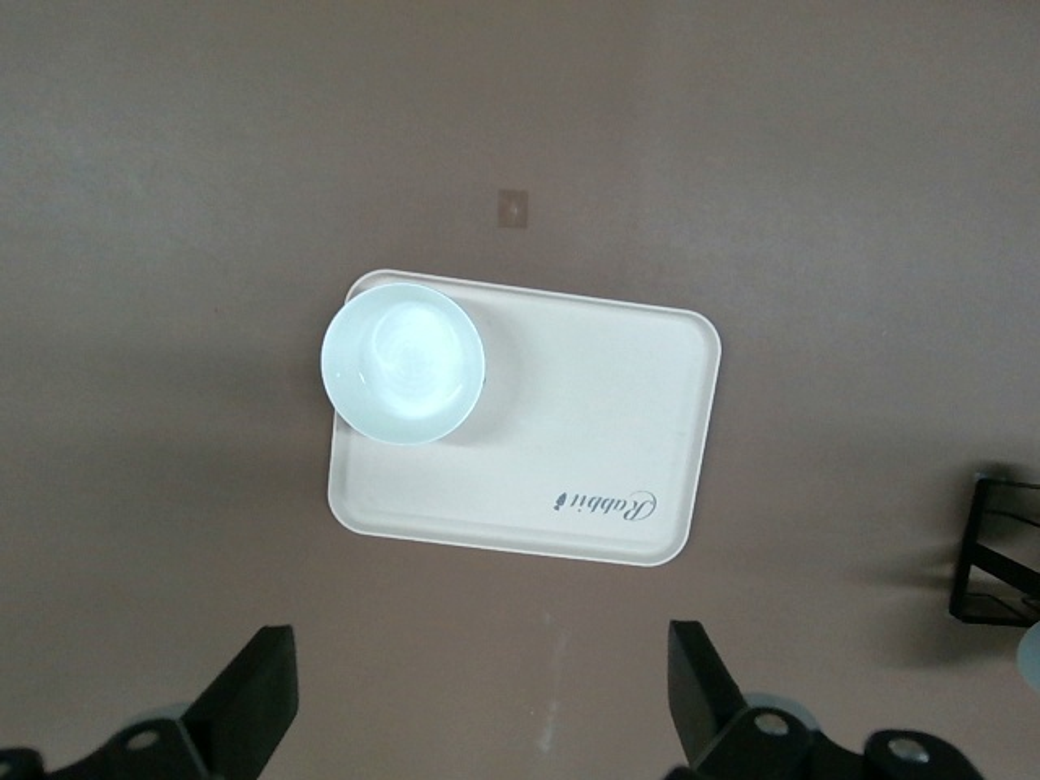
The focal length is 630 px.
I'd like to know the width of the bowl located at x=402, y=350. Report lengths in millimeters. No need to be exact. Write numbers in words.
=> One hundred eighteen millimetres.
